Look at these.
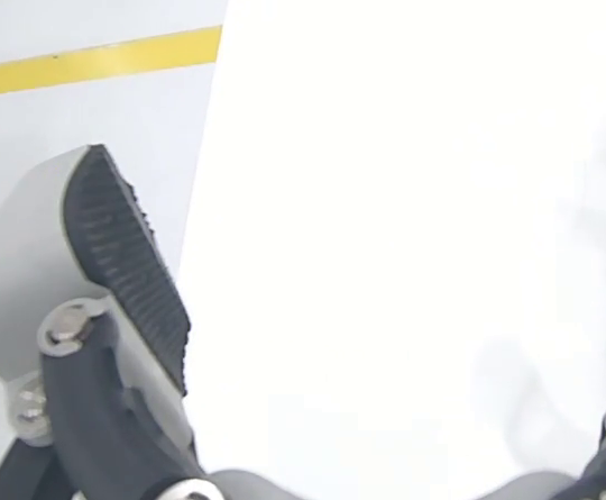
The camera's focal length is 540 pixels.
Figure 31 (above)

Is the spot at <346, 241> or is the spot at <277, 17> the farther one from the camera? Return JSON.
{"result": "spot at <277, 17>"}
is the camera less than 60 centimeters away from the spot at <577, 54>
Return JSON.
{"result": true}
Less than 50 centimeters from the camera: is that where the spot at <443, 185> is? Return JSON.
{"result": true}
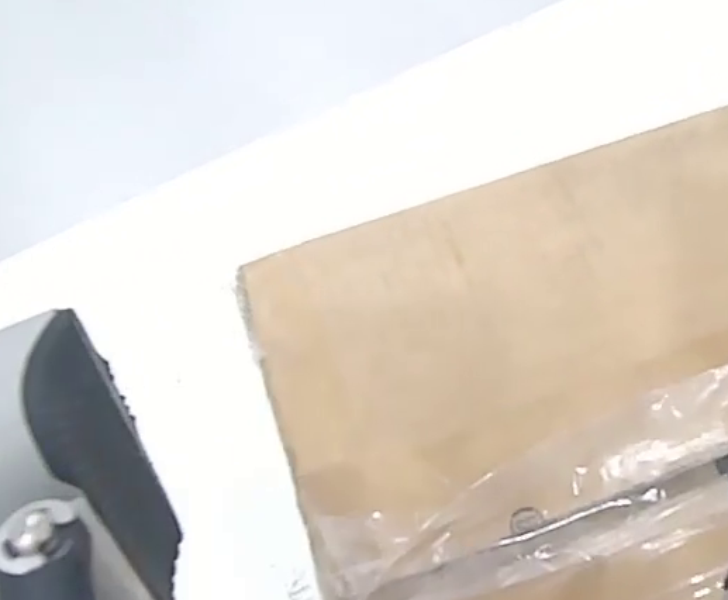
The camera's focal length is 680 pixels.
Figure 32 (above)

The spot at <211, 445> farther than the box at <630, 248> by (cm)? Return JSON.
{"result_cm": 16.0}
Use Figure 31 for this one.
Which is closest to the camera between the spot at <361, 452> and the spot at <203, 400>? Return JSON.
{"result": "spot at <361, 452>"}
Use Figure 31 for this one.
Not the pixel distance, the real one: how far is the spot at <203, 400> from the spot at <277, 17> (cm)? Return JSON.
{"result_cm": 29.9}
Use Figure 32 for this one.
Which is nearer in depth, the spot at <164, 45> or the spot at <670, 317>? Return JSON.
{"result": "spot at <670, 317>"}
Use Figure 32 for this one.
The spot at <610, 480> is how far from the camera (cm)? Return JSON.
{"result_cm": 19.2}
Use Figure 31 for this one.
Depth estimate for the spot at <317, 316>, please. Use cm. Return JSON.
{"result_cm": 36.4}
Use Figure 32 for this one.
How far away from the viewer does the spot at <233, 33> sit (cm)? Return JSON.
{"result_cm": 151.9}
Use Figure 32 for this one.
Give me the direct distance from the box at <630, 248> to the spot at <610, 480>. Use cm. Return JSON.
{"result_cm": 8.3}
